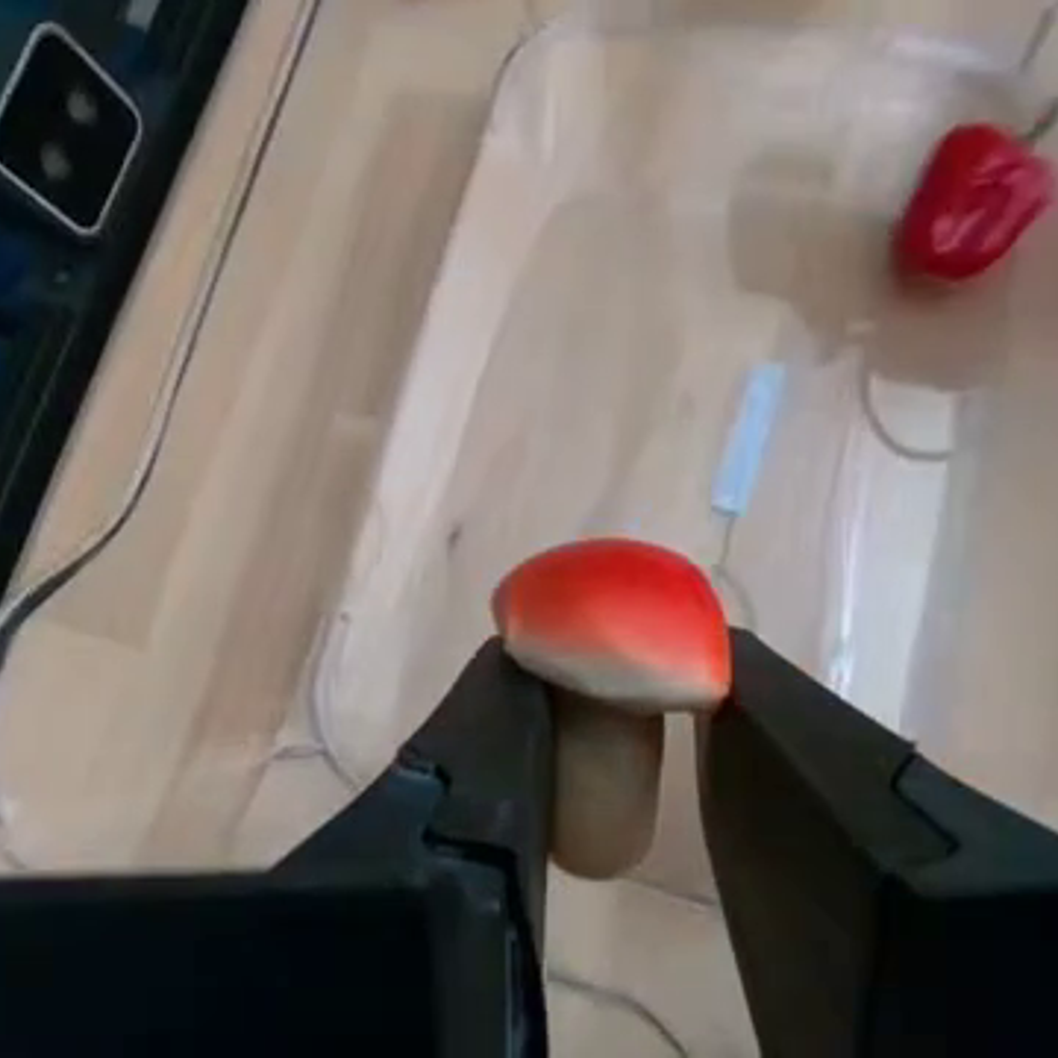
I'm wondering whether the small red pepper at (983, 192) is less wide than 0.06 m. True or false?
True
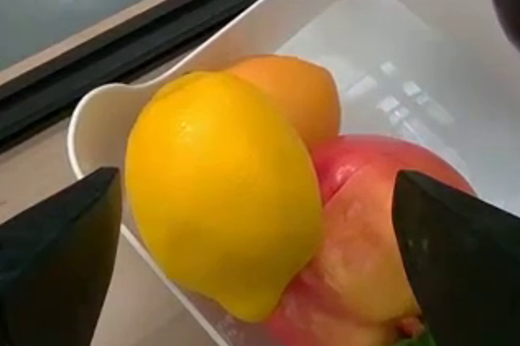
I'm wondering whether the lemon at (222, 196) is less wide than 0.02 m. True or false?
False
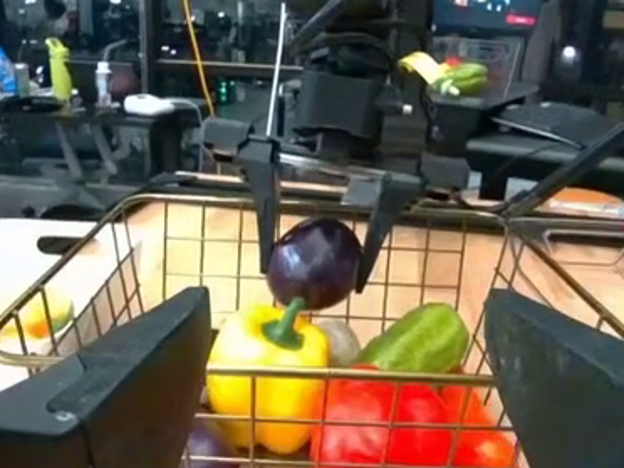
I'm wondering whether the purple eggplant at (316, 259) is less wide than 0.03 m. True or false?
False
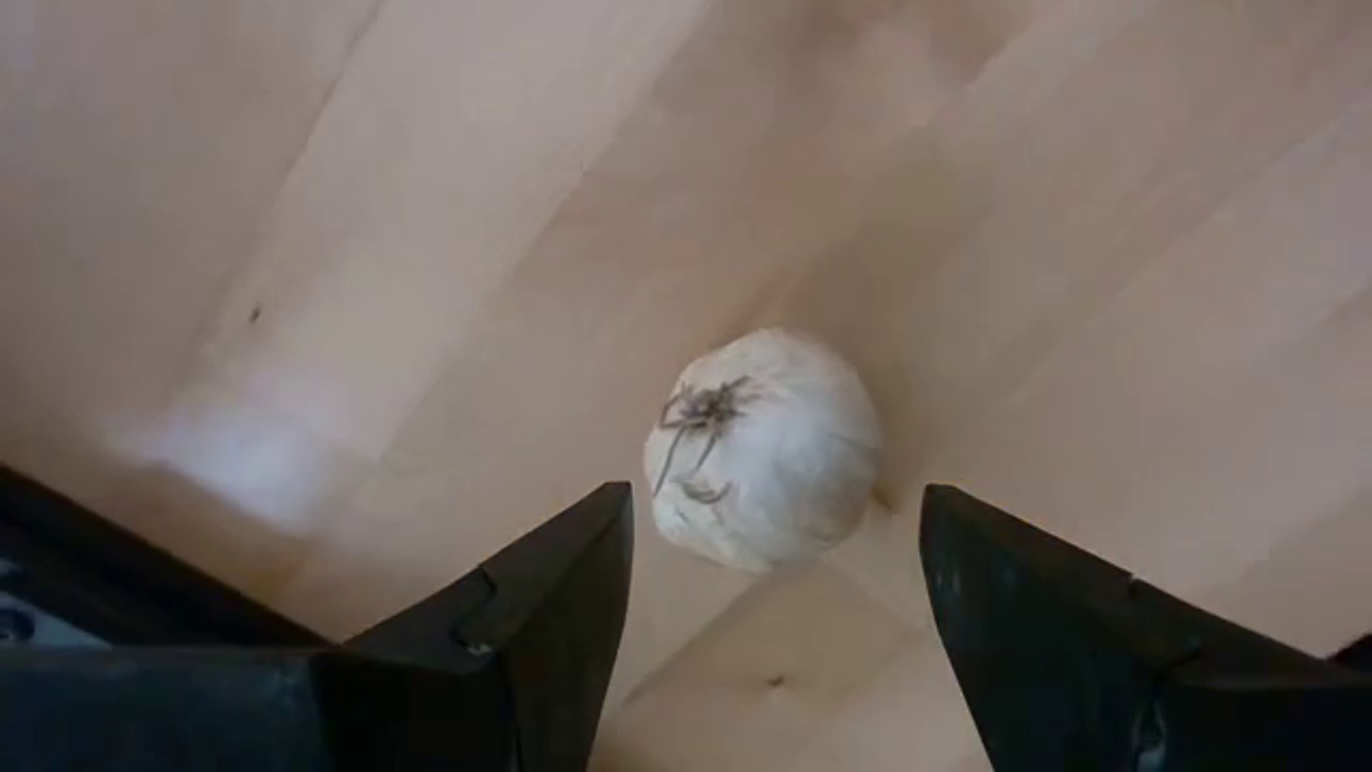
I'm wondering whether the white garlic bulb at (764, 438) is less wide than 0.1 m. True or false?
True
